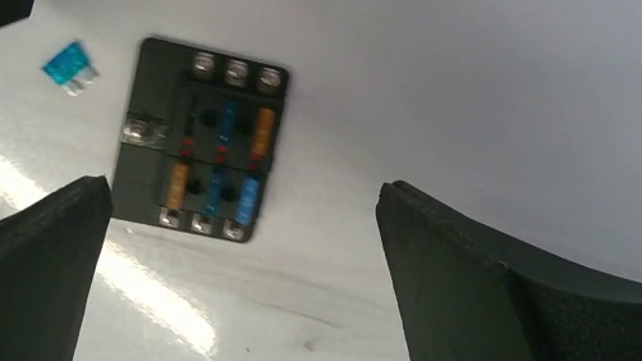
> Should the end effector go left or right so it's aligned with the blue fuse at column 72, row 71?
left
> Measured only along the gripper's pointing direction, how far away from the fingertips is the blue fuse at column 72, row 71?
around 83 millimeters
